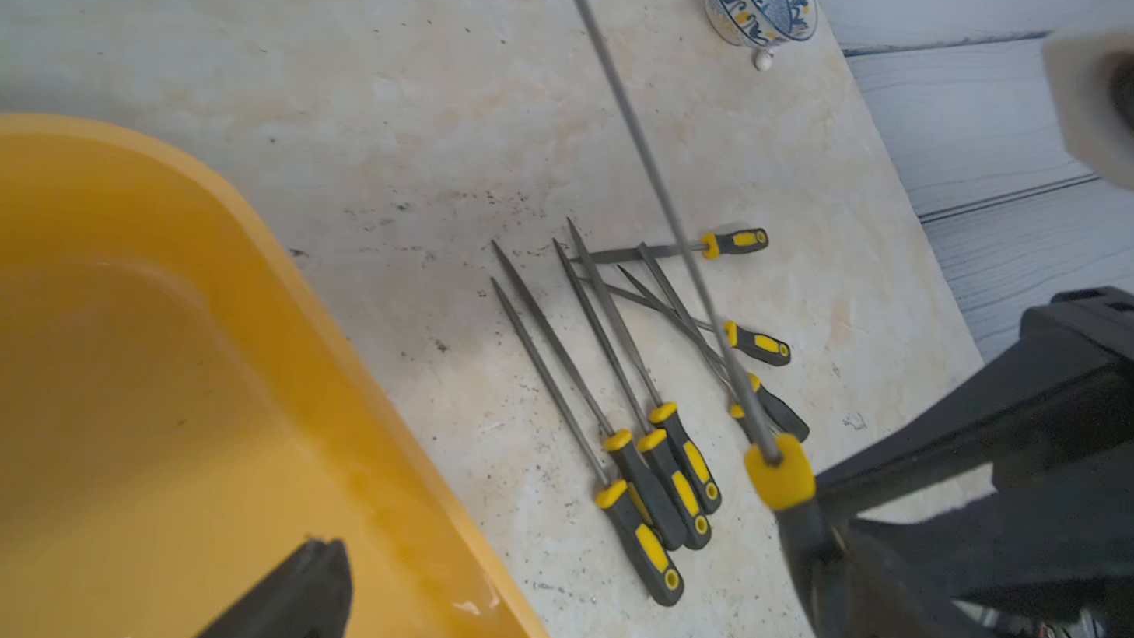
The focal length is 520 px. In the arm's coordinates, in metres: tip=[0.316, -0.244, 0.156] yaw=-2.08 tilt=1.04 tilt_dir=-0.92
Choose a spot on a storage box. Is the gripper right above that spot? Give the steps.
Storage box: pixel (54, 373)
Going straight down, the gripper lands at: (366, 530)
Offset right in the image ≈ -0.102 m
Offset up in the image ≈ 0.044 m
Image right, in the arm's axes = (cos(yaw), sin(yaw)) = (cos(-2.08), sin(-2.08)) = (-0.487, -0.873)
Image up, in the arm's axes = (-sin(yaw), cos(yaw)) = (0.873, -0.487)
Move = offset right * image right + offset up * image up = -0.102 * (-0.487, -0.873) + 0.044 * (0.873, -0.487) = (0.088, 0.068) m
New position = tip + move = (0.316, -0.244) + (0.088, 0.068) = (0.404, -0.176) m
Distance to move = sqrt(0.088^2 + 0.068^2) = 0.111 m
Lined up (within 0.02 m)? 0.111 >= 0.02, so no
